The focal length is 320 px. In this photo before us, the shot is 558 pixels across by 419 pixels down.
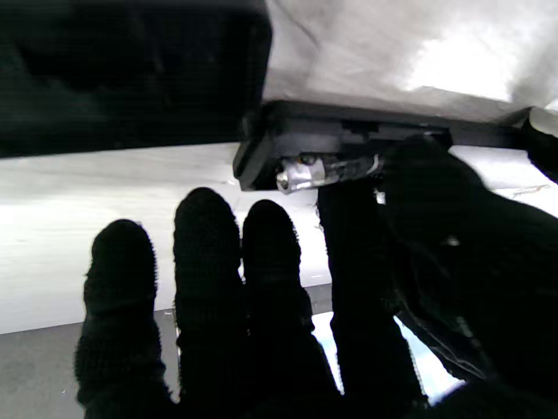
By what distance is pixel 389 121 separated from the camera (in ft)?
0.271

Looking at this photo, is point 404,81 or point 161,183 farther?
point 161,183

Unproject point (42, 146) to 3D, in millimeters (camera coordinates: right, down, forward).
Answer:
(-50, -13, 72)

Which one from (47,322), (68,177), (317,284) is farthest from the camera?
(317,284)

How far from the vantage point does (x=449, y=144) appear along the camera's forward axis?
0.304 ft

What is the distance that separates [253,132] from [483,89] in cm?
6.7

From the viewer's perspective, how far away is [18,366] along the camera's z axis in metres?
0.340

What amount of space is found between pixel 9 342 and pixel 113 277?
0.358 meters

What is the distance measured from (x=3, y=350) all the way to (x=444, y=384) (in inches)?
30.25

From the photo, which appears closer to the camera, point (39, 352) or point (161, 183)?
point (161, 183)

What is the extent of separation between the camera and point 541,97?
96 mm

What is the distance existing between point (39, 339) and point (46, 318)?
3.18 inches

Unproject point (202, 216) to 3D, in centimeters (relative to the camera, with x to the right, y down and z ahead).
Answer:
(-2.1, 0.2, 9.2)

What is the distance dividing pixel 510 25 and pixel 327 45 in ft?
0.138

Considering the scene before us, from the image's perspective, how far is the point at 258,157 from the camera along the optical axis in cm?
8.3

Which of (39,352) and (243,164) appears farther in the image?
(39,352)

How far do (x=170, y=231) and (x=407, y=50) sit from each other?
0.122 metres

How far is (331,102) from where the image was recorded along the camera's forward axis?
0.080 m

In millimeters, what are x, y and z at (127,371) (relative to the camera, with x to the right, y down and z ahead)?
(-39, 43, 86)

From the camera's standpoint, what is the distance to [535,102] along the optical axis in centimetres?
9.9

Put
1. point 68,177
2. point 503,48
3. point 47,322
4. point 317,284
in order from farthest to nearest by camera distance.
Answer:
point 317,284, point 47,322, point 68,177, point 503,48

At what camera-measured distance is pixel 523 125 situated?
0.105 meters

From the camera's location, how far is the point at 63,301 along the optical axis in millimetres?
251
